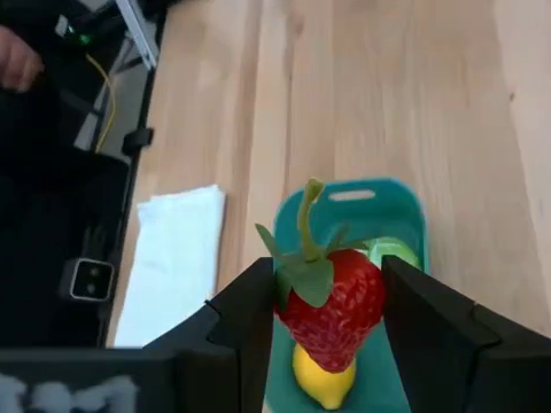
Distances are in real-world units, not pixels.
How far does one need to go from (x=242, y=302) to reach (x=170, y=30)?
1.880 feet

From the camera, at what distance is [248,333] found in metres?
0.065

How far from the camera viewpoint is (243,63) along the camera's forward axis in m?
0.437

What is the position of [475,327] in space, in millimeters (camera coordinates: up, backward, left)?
(-21, -62, -34)

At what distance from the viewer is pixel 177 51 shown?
1.721 ft

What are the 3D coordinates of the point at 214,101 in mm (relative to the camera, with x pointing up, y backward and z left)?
(125, -446, 73)

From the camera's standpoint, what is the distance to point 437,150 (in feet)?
0.920

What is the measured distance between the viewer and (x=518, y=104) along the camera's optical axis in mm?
258

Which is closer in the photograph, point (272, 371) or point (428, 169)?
point (272, 371)

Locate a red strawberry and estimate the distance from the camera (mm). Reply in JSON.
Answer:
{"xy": [332, 304], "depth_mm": 90}

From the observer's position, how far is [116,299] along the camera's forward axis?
0.428m

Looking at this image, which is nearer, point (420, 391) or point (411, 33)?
point (420, 391)

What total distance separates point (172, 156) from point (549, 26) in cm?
38.5

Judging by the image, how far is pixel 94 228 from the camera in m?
0.446

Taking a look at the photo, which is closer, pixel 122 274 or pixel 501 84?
pixel 501 84

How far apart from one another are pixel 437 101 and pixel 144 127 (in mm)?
376

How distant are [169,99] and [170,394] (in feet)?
1.663

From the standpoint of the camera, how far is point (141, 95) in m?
0.546
